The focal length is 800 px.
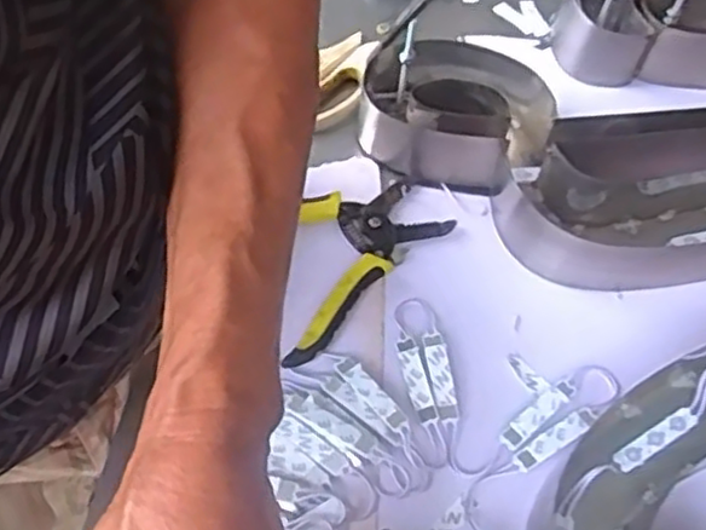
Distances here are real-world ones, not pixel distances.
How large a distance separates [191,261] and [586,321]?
12.67 inches

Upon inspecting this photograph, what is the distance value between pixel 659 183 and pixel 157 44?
404mm

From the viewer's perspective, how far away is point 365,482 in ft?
1.51

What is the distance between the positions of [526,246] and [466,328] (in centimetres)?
7.3

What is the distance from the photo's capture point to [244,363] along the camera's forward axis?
294 mm

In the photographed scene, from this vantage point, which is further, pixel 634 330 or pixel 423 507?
pixel 634 330

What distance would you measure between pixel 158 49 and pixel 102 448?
0.953ft

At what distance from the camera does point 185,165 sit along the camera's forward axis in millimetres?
321

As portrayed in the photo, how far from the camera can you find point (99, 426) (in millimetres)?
502

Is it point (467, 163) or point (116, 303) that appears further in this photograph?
point (467, 163)

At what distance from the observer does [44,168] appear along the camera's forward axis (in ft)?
0.90

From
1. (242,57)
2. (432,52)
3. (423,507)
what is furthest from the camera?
(432,52)

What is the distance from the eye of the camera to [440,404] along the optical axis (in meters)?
0.49

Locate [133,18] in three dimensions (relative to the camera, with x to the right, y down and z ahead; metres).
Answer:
(-0.084, -0.094, 0.306)

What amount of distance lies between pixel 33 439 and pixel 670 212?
1.449 feet

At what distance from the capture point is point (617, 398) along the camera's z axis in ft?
1.68

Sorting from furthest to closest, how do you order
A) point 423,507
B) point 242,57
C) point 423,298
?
point 423,298, point 423,507, point 242,57

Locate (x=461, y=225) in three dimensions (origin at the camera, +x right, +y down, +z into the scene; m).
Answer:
(0.073, -0.026, 0.573)

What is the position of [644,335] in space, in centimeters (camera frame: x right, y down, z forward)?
(18.5, 4.7, 54.1)

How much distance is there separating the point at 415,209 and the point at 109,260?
0.30 meters

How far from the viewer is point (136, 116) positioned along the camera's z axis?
30.3cm

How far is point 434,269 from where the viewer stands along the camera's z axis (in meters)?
0.55

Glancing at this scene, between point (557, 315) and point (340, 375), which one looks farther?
point (557, 315)
